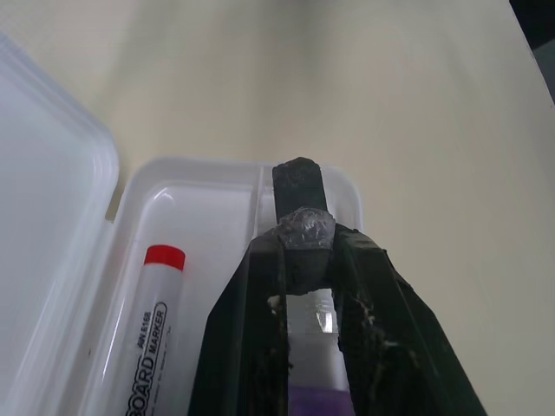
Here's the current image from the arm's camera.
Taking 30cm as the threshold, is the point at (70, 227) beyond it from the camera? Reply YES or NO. NO
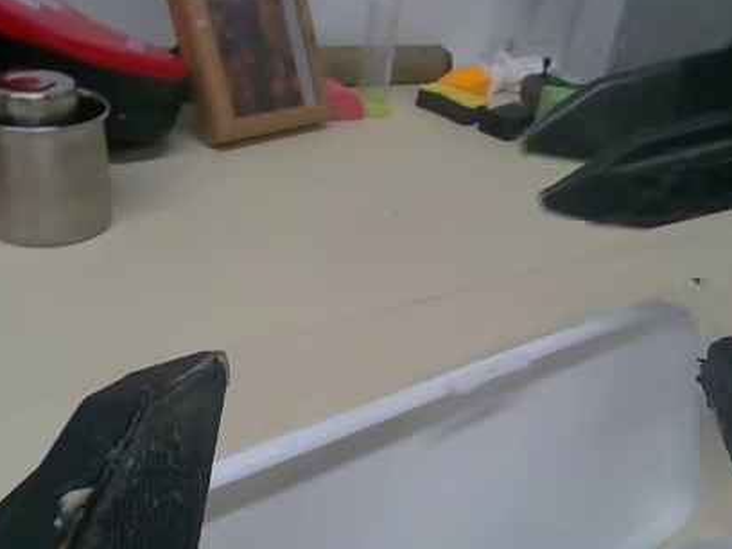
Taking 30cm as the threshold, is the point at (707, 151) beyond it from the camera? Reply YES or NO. NO
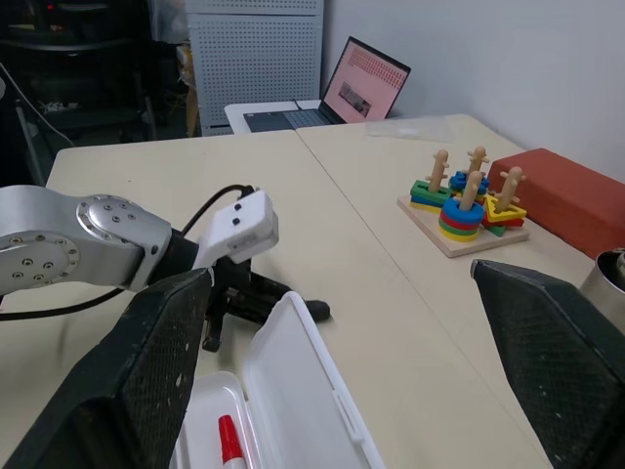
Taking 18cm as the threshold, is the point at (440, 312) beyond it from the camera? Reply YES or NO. YES
